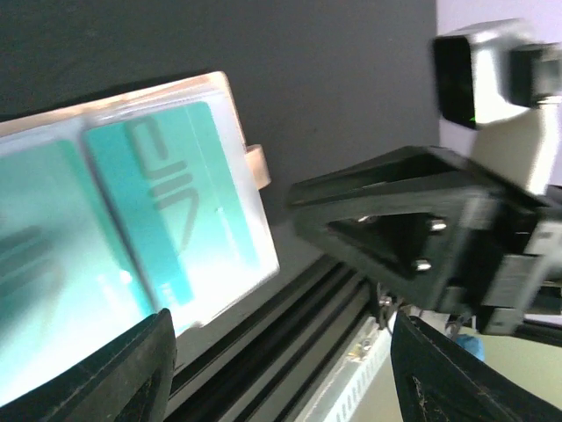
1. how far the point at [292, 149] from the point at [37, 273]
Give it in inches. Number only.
6.4
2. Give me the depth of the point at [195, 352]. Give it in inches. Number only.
6.7
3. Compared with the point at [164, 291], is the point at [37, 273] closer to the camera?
Yes.
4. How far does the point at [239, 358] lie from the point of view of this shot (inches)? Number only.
8.0
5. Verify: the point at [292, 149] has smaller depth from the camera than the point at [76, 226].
No.
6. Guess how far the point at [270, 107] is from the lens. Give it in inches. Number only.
8.2
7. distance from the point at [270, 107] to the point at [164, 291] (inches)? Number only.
4.8
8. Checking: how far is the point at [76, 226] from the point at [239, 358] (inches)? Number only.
5.1
